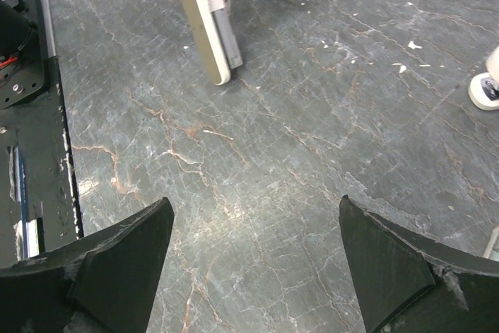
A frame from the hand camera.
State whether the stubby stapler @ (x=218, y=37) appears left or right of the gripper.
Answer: left
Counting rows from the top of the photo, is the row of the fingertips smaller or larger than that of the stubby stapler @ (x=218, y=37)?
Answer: larger
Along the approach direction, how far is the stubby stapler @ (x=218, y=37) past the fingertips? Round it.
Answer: approximately 0.18 m
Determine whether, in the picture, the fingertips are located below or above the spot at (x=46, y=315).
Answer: above
